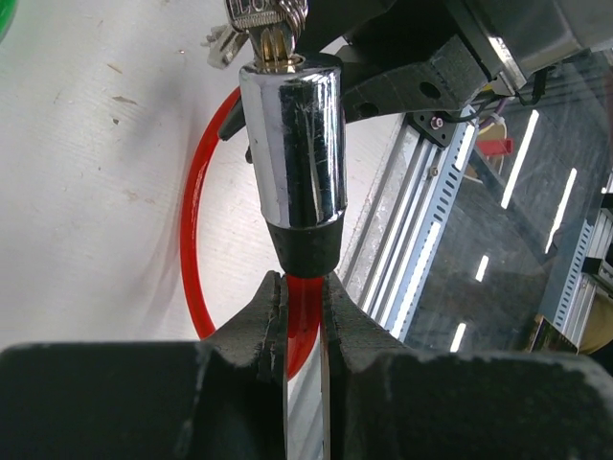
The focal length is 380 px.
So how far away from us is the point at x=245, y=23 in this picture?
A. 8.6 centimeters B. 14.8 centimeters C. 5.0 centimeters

A.

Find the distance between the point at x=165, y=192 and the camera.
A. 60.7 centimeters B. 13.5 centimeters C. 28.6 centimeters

C.

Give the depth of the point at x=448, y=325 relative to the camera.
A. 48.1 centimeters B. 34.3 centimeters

A.

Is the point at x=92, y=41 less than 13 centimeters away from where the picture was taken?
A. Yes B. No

B.

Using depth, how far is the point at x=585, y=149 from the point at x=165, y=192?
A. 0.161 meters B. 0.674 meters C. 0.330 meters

B.

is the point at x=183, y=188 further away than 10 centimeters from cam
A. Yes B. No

A.

